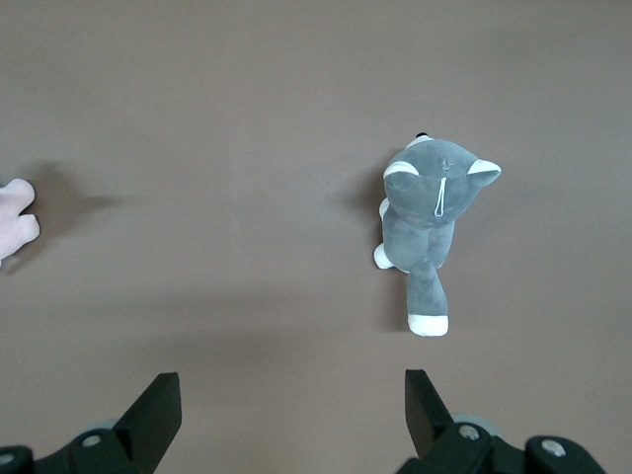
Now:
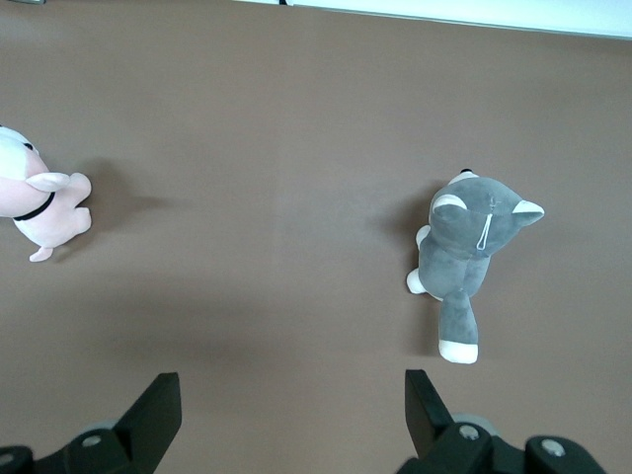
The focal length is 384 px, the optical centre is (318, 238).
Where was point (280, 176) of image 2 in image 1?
[232, 160]
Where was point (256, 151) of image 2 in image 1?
[203, 137]
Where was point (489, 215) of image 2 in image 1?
[443, 179]
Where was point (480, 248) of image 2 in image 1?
[438, 215]
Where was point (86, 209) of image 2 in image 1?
[31, 216]
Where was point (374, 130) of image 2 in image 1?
[325, 102]
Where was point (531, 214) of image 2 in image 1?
[487, 174]
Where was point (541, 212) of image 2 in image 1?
[498, 170]
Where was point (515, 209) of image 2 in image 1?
[471, 170]
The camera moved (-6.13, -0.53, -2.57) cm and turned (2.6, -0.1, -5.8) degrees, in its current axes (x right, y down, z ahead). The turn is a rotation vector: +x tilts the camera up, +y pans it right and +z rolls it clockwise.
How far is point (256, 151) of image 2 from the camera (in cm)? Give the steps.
Same point in image 1: (203, 137)
Lens distortion: small
With the camera's turn undone = (203, 137) rotated by (-2.6, 0.1, 5.8) degrees = (215, 145)
Parallax in x = 215 - 256 = -41 px
Pixels from centre = 215 - 318 = -103 px
Depth = (focal length * move right - pixels from centre * move ahead) / parallax = (384 * (-6.13) - (-103) * (-2.57)) / (-41) = (-2353.92 - 264.71) / (-41) = -2618.63 / (-41) = 63.9 cm
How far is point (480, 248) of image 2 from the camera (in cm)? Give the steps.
Same point in image 1: (438, 215)
Lens distortion: small
With the camera's turn undone = (438, 215) rotated by (-2.6, 0.1, 5.8) degrees = (439, 245)
Parallax in x = 439 - 480 = -41 px
Pixels from centre = 439 - 318 = 121 px
Depth = (focal length * move right - pixels from centre * move ahead) / parallax = (384 * (-6.13) - 121 * (-2.57)) / (-41) = (-2353.92 - (-310.97)) / (-41) = -2042.95 / (-41) = 49.8 cm
